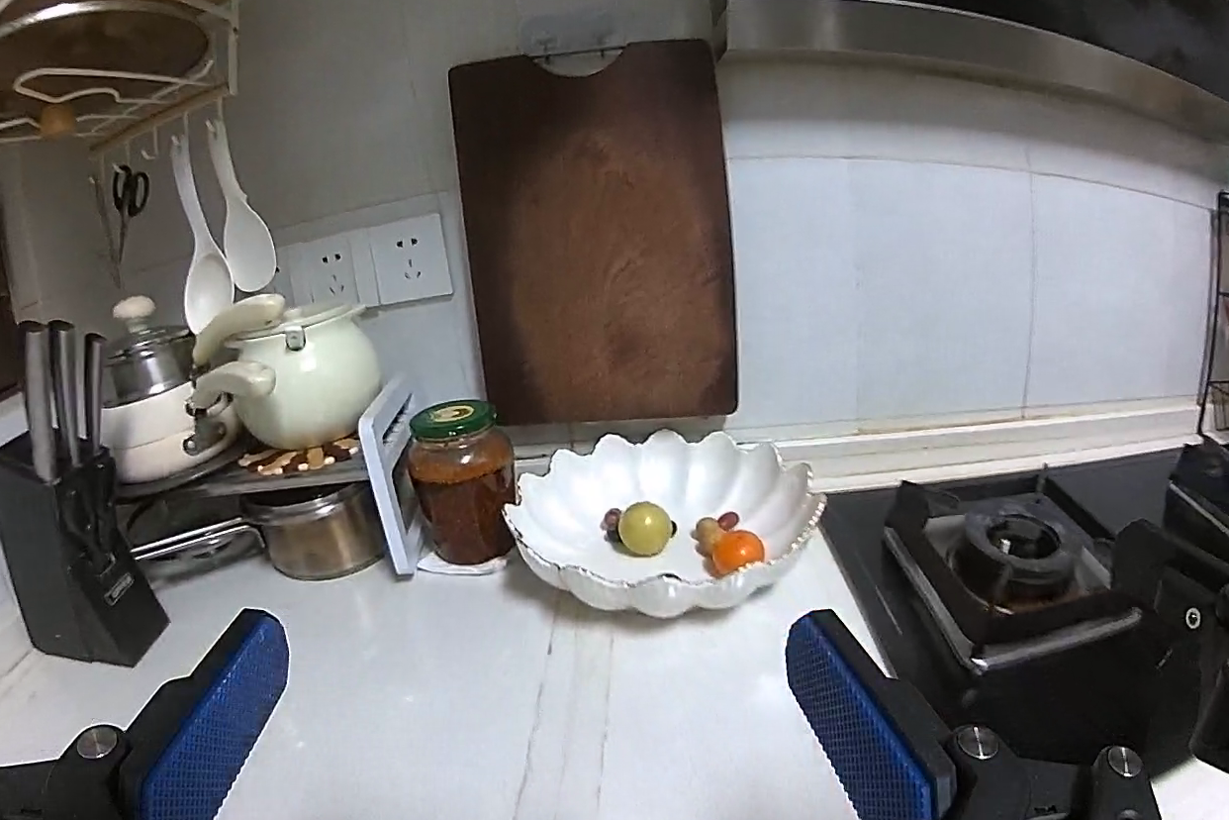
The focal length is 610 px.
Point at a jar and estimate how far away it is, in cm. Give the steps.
Pixel: (457, 461)
Edges: (412, 482), (514, 482)
Size in pixels = 514 - 412 = 102 px
Real size ≈ 9.6 cm
Depth = focal length * real size / size in pixels = 610 * 9.6 / 102 = 57.4 cm
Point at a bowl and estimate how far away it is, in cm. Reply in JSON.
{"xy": [700, 479], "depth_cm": 63.7}
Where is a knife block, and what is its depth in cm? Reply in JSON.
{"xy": [89, 605], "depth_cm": 43.5}
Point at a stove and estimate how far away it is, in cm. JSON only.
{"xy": [986, 659], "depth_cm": 32.9}
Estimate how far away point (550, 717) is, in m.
0.394
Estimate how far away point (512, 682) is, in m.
0.431
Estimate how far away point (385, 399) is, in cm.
56.3
